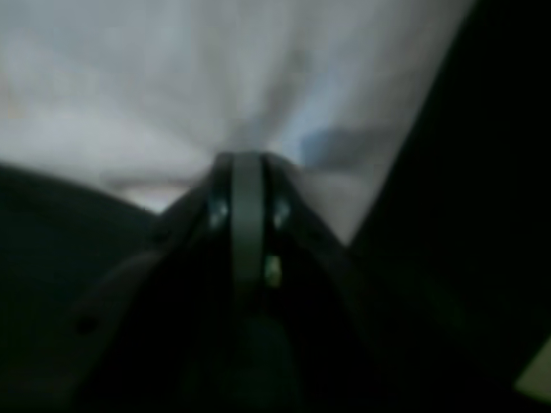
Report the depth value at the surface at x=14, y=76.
Roughly 11.4 cm from the viewpoint.
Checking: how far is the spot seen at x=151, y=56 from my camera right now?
Around 11.1 cm.
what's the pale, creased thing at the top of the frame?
looks like whitish fabric
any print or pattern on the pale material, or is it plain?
no clear print, just soft creases and shading
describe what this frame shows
A dark, blurry close-up of the gripper in front of pale, creased material that looks like cloth, with very dark areas around it.
